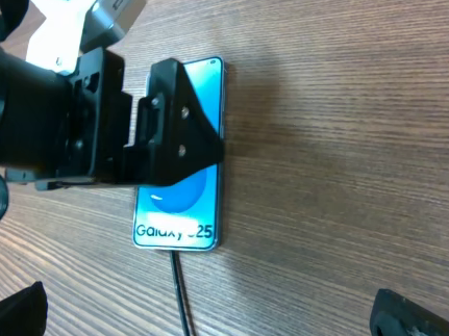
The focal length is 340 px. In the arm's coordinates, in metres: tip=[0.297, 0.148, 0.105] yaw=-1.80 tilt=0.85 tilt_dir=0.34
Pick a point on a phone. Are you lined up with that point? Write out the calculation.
Phone: pixel (176, 213)
Where the gripper would land if it went straight down: (318, 287)
Gap right in the image ~ -0.091 m
Gap up in the image ~ 0.048 m
Image right, in the arm's axes = (cos(yaw), sin(yaw)) = (cos(-1.80), sin(-1.80)) = (-0.227, -0.974)
Image up, in the arm's axes = (-sin(yaw), cos(yaw)) = (0.974, -0.227)
Move = gap right * image right + gap up * image up = -0.091 * (-0.227, -0.974) + 0.048 * (0.974, -0.227) = (0.067, 0.078) m
New position = tip + move = (0.297, 0.148) + (0.067, 0.078) = (0.364, 0.226) m
Length of the move = sqrt(0.067**2 + 0.078**2) = 0.103 m
Lined up (within 0.02 m)? 0.103 >= 0.02, so no
